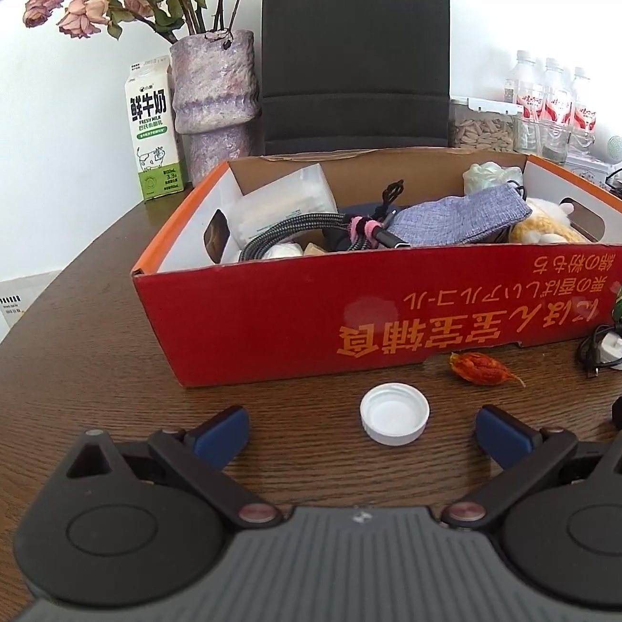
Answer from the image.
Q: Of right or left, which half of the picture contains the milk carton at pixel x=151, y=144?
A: left
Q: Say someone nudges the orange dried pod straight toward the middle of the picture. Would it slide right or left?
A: left
